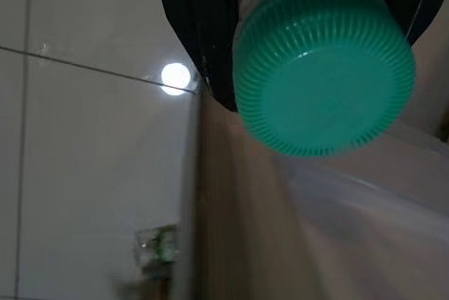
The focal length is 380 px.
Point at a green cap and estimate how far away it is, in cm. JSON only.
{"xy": [324, 59], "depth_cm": 6.1}
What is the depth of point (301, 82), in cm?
6.4
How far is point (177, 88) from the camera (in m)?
0.756
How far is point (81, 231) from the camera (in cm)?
83.1
